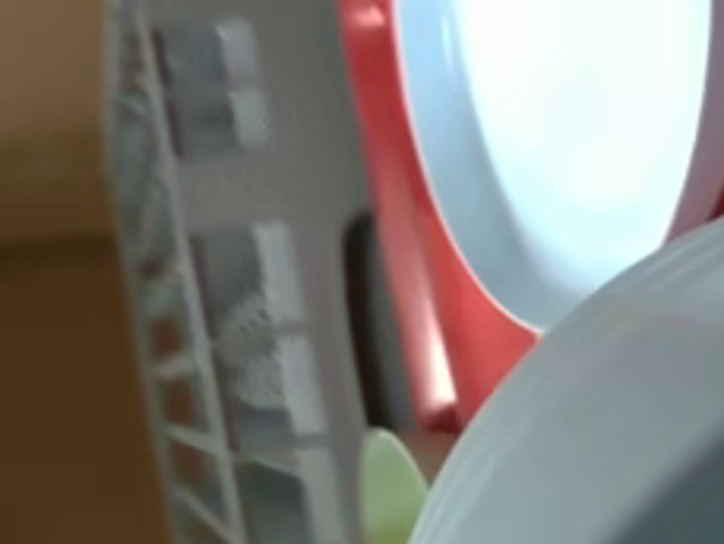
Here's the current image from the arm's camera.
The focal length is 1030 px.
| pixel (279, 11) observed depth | 47 cm. |
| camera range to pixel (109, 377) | 113 cm. |
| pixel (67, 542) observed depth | 108 cm. |
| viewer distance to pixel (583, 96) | 28 cm. |
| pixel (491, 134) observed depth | 34 cm. |
